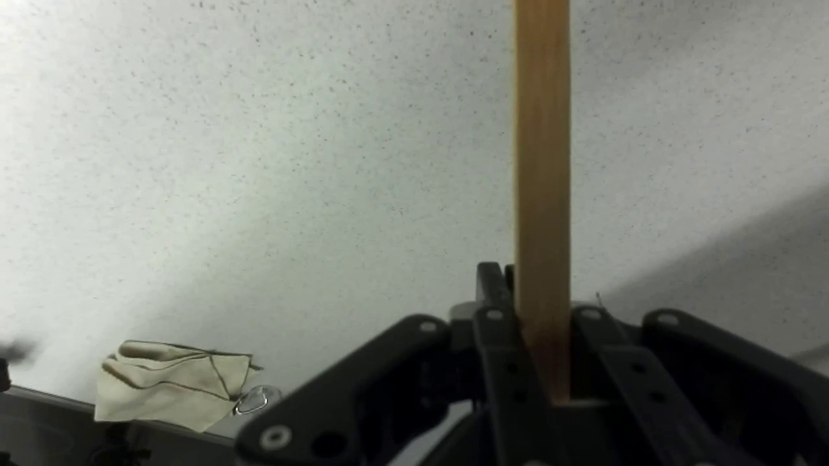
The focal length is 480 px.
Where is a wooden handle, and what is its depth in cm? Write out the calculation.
Pixel: (536, 127)
Endpoints: (515, 201), (569, 201)
Apparent size = 569 − 515 = 54 px
Physical size ≈ 1.3 cm
Distance from the camera = focal length × physical size / apparent size = 480 × 1.3 / 54 = 11.6 cm
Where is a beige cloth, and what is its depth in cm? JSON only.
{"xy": [173, 384], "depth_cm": 55.7}
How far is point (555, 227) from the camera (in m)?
0.119
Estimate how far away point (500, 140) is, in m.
0.336
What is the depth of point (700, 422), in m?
0.080
